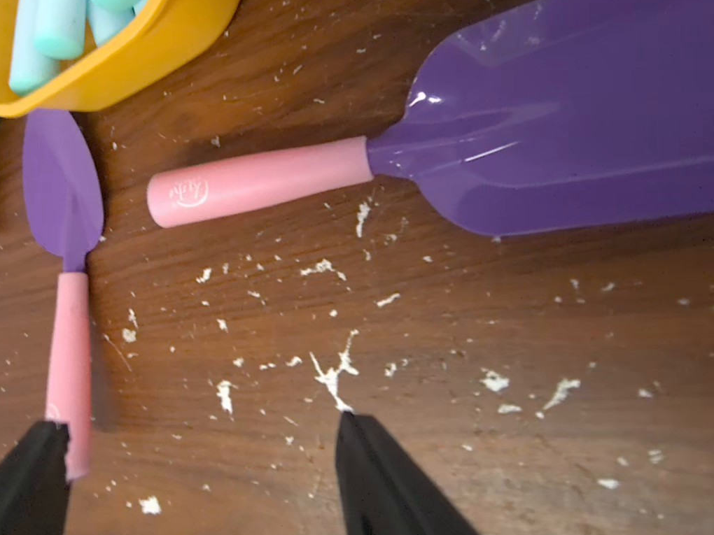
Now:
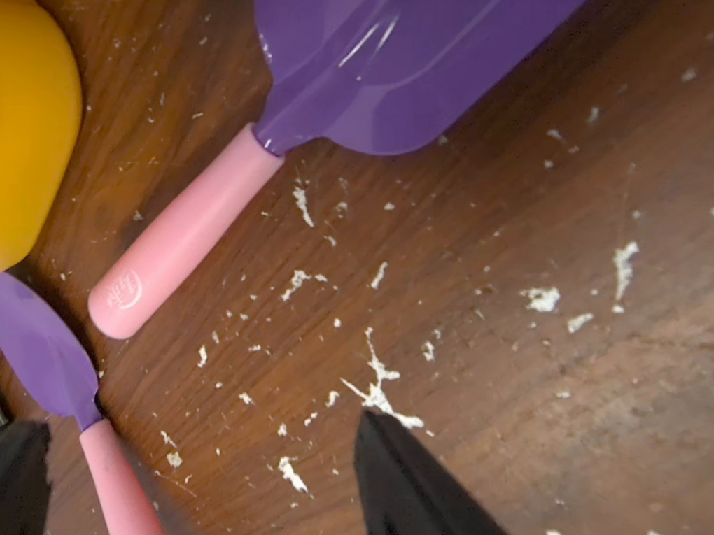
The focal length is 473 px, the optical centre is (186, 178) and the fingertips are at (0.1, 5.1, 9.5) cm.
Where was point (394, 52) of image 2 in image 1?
[503, 161]
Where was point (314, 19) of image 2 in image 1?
[458, 98]
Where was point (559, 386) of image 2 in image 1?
[468, 441]
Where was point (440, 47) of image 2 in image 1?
[540, 179]
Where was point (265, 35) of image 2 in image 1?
[417, 85]
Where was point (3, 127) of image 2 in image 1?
[172, 11]
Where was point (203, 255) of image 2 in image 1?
[263, 205]
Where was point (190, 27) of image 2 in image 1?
[356, 32]
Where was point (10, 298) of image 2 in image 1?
[54, 133]
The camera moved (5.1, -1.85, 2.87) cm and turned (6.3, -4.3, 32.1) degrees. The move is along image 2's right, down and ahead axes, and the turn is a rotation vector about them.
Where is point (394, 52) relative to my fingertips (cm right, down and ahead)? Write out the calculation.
Same point in image 1: (503, 161)
Lens distortion: small
Corrected for the turn = (503, 161) rotated by (-6.3, 4.3, -32.1) degrees = (503, 29)
Disparity in x = 503 − 394 = 109 px
Pixels from centre = 503 − 186 = 317 px
Depth = (focal length × move right − pixels from centre × move ahead) / disparity = (473 × 5.1 − 317 × 2.87) / 109 = (2412.3 − 909.79) / 109 = 1502.51 / 109 = 13.8 cm
Right of the camera ≈ 6.1 cm
Down from the camera ≈ -3.4 cm
Offset = (right, down, depth) − fingertips = (6.1, -3.4, 13.8) − (0.1, 5.1, 9.5) = (6.0, -8.5, 4.3) cm
Is that point where the fingertips would close? no
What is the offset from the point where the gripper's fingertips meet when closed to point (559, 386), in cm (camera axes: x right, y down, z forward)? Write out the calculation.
Same point in image 1: (468, 441)
Lens distortion: small, but non-square pixels can throw off triangulation
Depth ≈ 13.0 cm
Right of the camera ≈ 10.3 cm
Down from the camera ≈ 5.4 cm
Offset = (right, down, depth) − fingertips = (10.3, 5.4, 13.0) − (0.1, 5.1, 9.5) = (10.2, 0.3, 3.5) cm
Is that point where the fingertips would close? no
